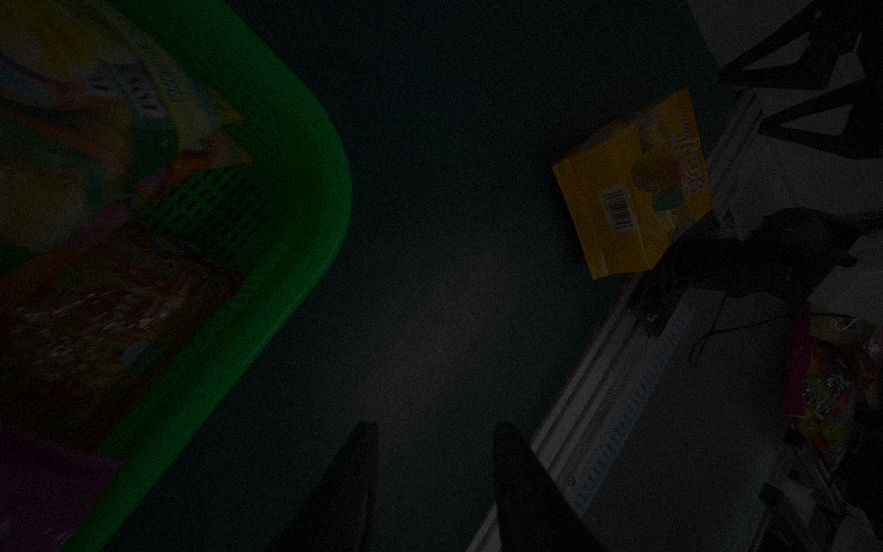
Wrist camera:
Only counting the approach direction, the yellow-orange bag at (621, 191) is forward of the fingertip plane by 23.0 centimeters.
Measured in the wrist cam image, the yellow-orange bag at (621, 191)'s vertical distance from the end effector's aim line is 1.8 centimeters up.
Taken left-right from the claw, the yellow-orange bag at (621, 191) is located 17.5 centimeters right.
